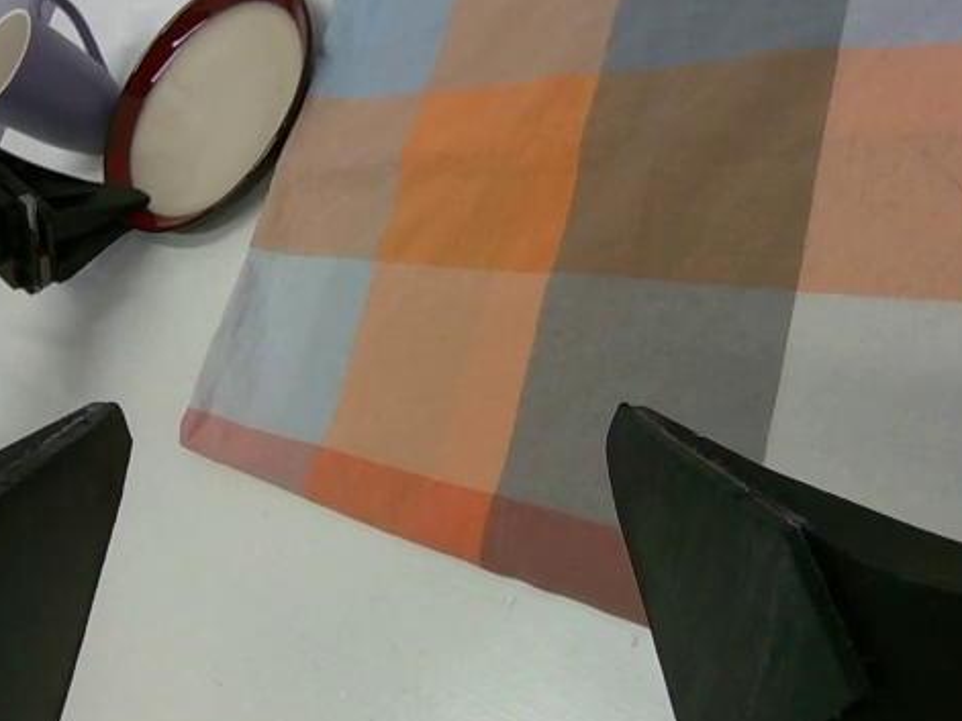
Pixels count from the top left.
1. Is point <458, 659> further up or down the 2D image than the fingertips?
down
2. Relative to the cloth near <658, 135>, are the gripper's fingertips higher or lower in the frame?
lower
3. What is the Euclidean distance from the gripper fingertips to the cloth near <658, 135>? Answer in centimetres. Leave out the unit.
27.0
